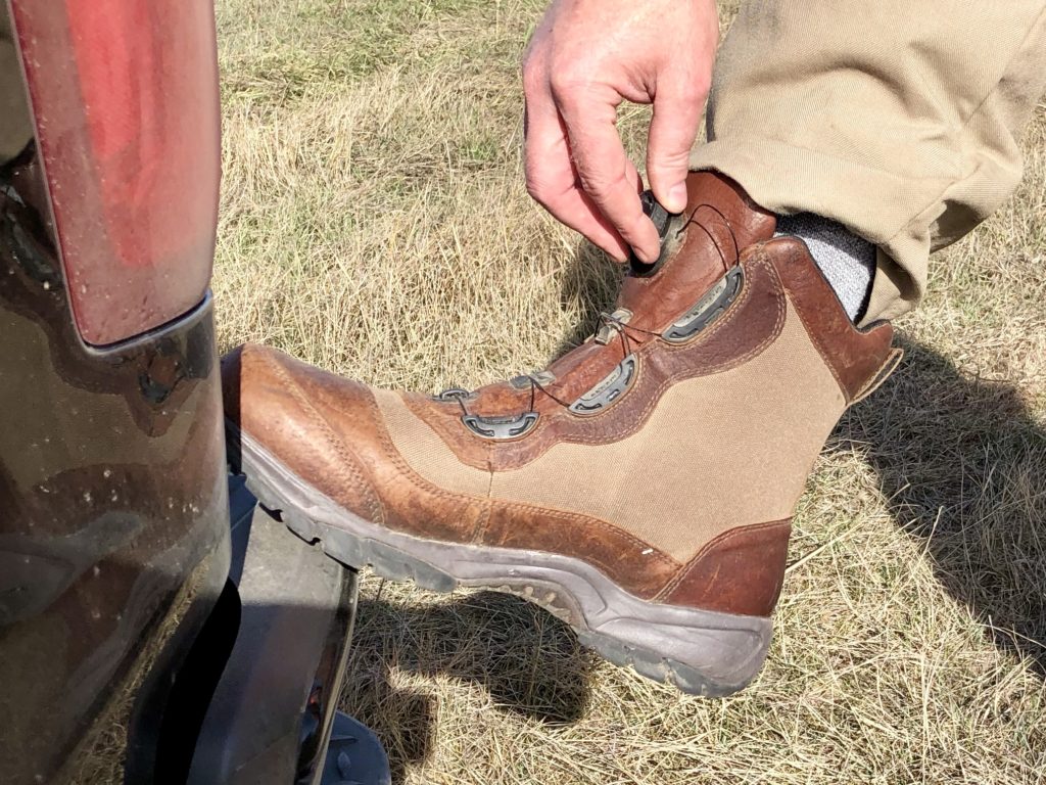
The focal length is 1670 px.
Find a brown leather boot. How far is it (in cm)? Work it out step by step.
Pixel: (595, 450)
Edges: (265, 503), (892, 366)
Span in the image = √((892 - 265)² + (503 - 366)²) = 642 px
Actual span ≈ 34.0 cm
Depth = focal length · actual span / span in the image = 1670 · 34.0 / 642 = 88.4 cm
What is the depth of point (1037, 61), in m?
0.865
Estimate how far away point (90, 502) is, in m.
0.593
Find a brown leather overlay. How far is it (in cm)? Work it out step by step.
Pixel: (391, 487)
Edges: (225, 386), (658, 591)
Span in the image = √((658 - 225)² + (591 - 386)²) = 479 px
Actual span ≈ 24.0 cm
Depth = focal length · actual span / span in the image = 1670 · 24.0 / 479 = 83.7 cm
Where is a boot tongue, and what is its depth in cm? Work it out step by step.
Pixel: (693, 249)
Edges: (629, 322), (743, 190)
Span in the image = √((743 - 629)² + (322 - 190)²) = 174 px
Actual span ≈ 9.3 cm
Depth = focal length · actual span / span in the image = 1670 · 9.3 / 174 = 89.3 cm
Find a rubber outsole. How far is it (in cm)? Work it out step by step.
Pixel: (532, 579)
Edges: (231, 458), (758, 671)
Span in the image = √((758 - 231)² + (671 - 458)²) = 568 px
Actual span ≈ 30.0 cm
Depth = focal length · actual span / span in the image = 1670 · 30.0 / 568 = 88.2 cm
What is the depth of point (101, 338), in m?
0.586
